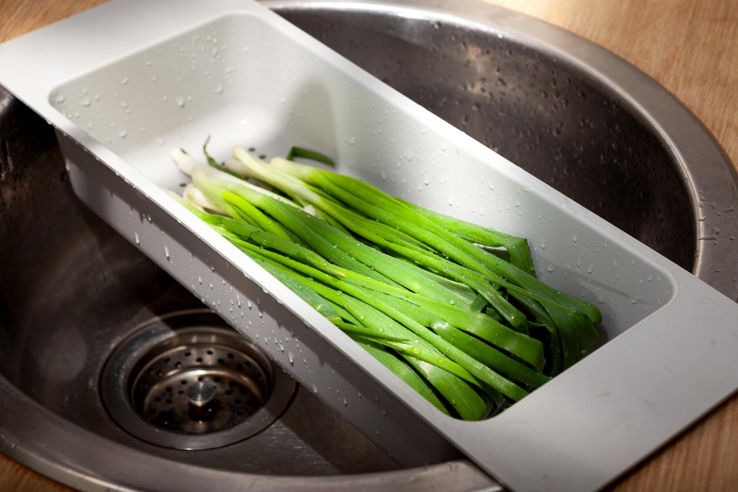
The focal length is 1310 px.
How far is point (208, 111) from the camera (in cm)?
81.1
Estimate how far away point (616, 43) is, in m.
0.775
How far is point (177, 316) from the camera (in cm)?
80.3
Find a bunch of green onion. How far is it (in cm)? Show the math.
Pixel: (398, 277)
Edge pixels: (171, 153), (567, 366)
Span in pixels = √((567 − 171)² + (366 − 153)²) = 450 px
Physical span ≈ 22.7 cm
Distance from the camera = focal length × physical span ÷ span in pixels = 1310 × 22.7 ÷ 450 = 66.1 cm
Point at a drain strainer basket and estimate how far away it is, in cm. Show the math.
Pixel: (192, 384)
Edge pixels: (102, 375), (293, 392)
Span in pixels = √((293 − 102)² + (392 − 375)²) = 192 px
Physical span ≈ 11.3 cm
Distance from the camera = focal length × physical span ÷ span in pixels = 1310 × 11.3 ÷ 192 = 77.1 cm
